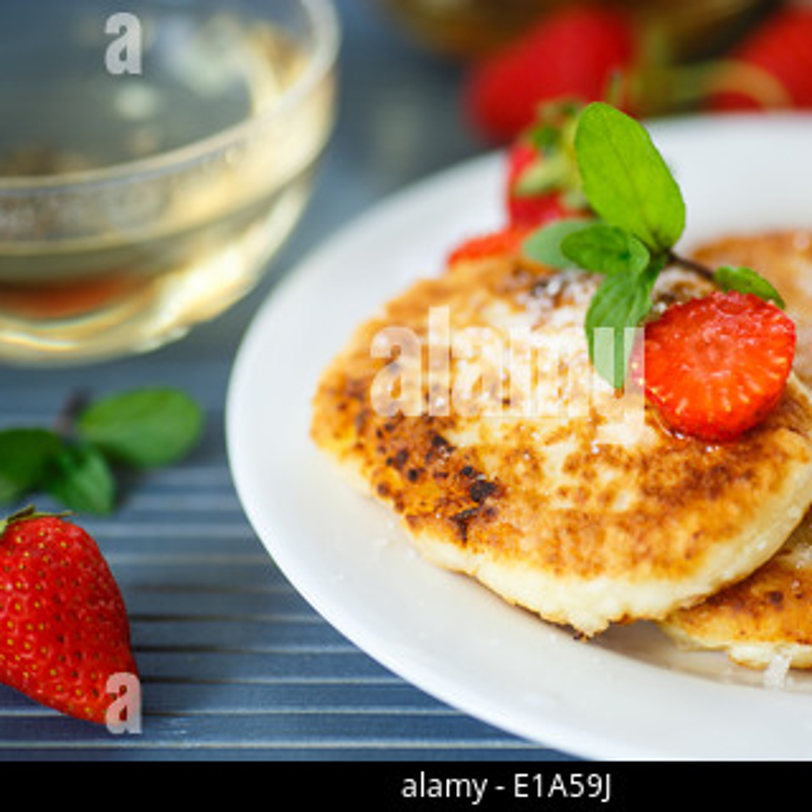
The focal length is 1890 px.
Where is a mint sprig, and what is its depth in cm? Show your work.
Pixel: (625, 234)
Endpoints: (607, 105), (622, 386)
Size in pixels = sqrt((622 - 607)^2 + (386 - 105)^2) = 281 px
Real size ≈ 4.7 cm
Depth = focal length * real size / size in pixels = 1890 * 4.7 / 281 = 31.6 cm
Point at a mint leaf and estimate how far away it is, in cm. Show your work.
Pixel: (628, 178)
Endpoints: (587, 107), (671, 247)
Size in pixels = sqrt((671 - 587)^2 + (247 - 107)^2) = 163 px
Real size ≈ 2.7 cm
Depth = focal length * real size / size in pixels = 1890 * 2.7 / 163 = 31.3 cm
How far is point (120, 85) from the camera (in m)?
0.440
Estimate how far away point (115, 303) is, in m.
0.392
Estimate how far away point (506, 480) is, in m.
0.315
